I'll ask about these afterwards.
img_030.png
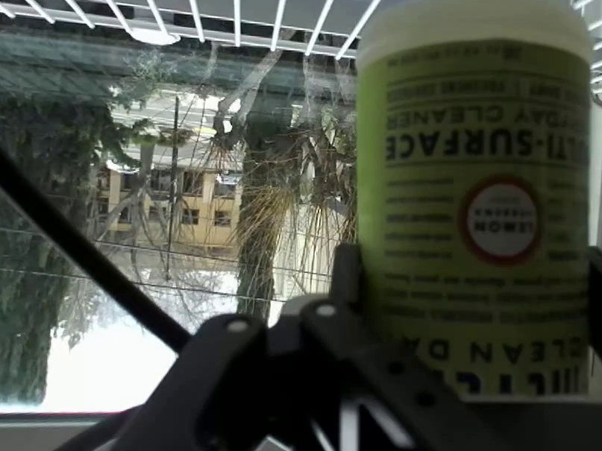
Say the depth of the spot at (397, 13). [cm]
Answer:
It's 13.6 cm away.
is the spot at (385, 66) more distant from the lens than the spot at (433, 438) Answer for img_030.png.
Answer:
yes
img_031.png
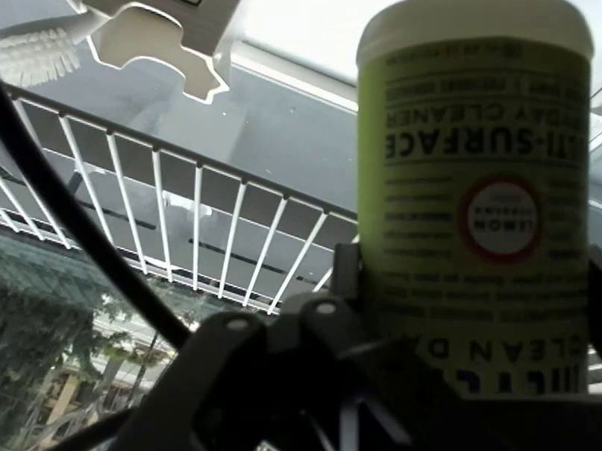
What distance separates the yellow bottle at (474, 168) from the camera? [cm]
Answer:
12.5 cm.
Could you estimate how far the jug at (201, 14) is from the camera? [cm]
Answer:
It's about 48.2 cm away.
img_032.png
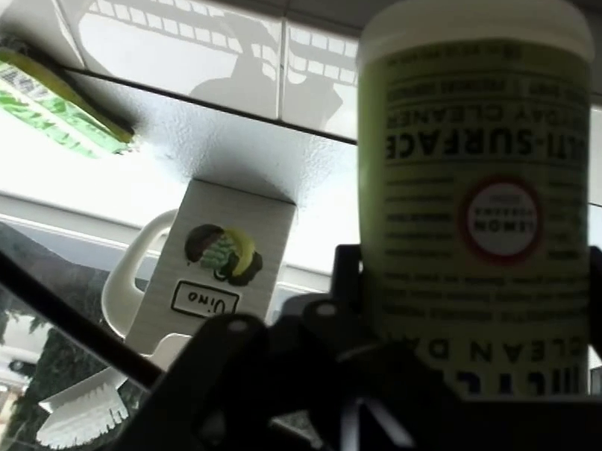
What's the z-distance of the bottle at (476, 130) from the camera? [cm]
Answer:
Maybe 12.5 cm.
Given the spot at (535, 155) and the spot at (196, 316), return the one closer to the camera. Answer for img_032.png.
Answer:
The spot at (535, 155) is nearer the lens.
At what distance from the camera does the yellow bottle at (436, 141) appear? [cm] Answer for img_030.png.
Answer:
The yellow bottle at (436, 141) sits about 12.8 cm away.
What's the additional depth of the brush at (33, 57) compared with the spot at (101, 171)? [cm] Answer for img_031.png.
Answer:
The gap is 6.9 cm.
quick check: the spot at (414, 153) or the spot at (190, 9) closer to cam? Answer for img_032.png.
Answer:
Closer: the spot at (414, 153)
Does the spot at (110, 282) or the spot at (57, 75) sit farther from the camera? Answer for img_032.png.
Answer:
The spot at (110, 282) is the more distant one.
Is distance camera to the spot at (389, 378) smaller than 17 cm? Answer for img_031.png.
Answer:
yes
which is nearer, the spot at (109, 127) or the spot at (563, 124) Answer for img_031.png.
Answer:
Going with the spot at (563, 124).
